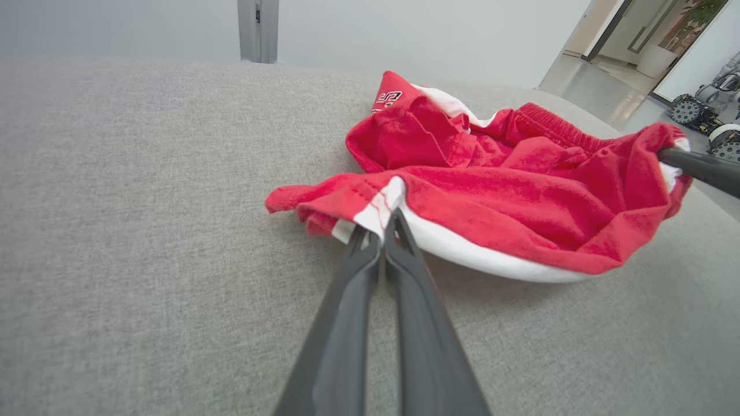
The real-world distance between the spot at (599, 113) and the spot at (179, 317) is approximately 301.8 cm.
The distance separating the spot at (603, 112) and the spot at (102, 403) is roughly 316.6 cm.
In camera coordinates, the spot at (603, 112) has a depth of 234.5 cm.
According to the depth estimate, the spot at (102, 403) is 9.3 cm from the camera.
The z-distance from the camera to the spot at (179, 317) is 11.7 cm.
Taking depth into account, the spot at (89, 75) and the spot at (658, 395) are 46.7 cm apart.
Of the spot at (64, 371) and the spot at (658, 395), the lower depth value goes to the spot at (64, 371).
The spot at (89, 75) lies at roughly 22.2 cm from the camera.
